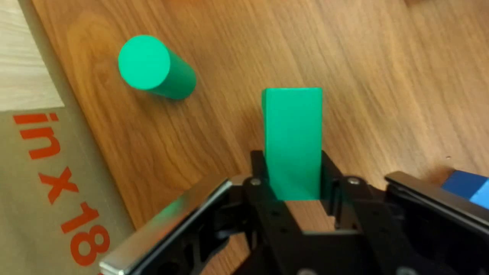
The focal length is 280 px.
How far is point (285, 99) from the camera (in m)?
0.153
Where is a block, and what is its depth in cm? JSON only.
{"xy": [293, 133], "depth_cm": 15.5}
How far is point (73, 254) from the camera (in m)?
0.190
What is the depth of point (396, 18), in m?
0.211
